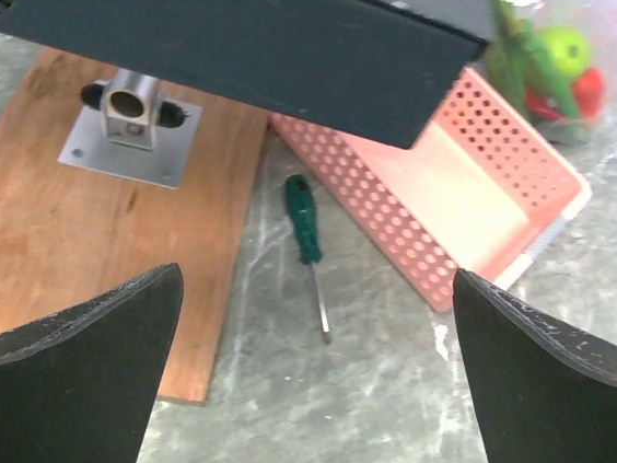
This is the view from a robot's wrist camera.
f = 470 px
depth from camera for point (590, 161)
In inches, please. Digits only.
24.9
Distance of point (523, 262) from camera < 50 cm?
Yep.
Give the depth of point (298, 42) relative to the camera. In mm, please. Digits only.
115
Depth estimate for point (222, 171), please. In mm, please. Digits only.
447
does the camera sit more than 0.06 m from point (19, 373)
Yep.
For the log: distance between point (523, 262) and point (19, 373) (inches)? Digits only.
15.6
